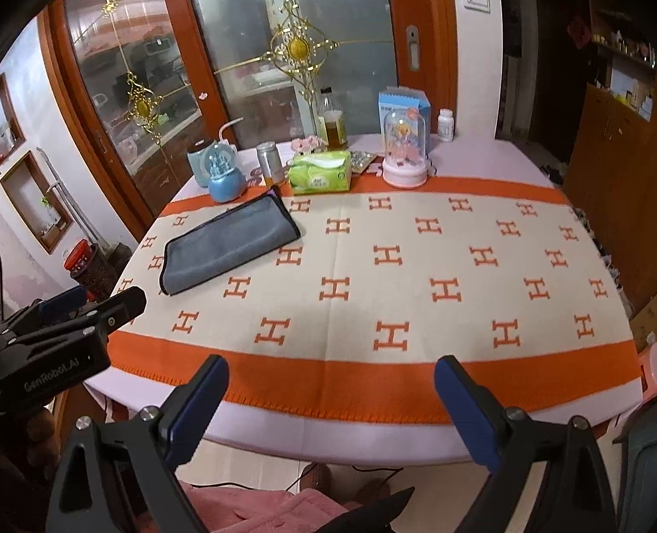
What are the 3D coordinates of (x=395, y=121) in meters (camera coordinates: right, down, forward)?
(0.166, -0.366, 0.581)

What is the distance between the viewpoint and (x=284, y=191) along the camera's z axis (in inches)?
24.90

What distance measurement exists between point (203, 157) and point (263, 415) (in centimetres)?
59.3

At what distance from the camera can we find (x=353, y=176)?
630 mm

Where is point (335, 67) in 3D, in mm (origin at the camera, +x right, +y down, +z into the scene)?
(20, -647, 682)

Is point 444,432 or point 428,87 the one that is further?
point 428,87

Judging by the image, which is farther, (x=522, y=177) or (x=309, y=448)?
(x=522, y=177)

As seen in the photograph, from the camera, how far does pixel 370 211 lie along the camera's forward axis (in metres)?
0.529

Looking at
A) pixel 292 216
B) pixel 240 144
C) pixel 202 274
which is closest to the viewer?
pixel 202 274

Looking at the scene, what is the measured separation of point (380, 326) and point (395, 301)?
48mm

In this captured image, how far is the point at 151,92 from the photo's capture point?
2.378 ft

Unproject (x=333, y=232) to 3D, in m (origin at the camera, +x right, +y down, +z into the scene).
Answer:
(0.010, -0.066, 0.505)

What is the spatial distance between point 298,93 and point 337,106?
0.219m

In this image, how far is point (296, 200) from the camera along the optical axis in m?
0.596

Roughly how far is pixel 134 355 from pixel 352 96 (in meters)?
0.946

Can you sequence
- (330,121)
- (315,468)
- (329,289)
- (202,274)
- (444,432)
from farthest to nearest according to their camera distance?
(315,468), (330,121), (202,274), (329,289), (444,432)

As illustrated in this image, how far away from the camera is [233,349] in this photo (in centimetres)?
37.1

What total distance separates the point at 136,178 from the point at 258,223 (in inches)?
42.97

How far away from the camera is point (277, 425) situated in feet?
0.955

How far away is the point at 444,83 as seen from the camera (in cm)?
63.4

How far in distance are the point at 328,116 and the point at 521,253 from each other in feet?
1.949

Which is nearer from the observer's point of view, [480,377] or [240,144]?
[480,377]

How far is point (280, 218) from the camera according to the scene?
0.525 meters
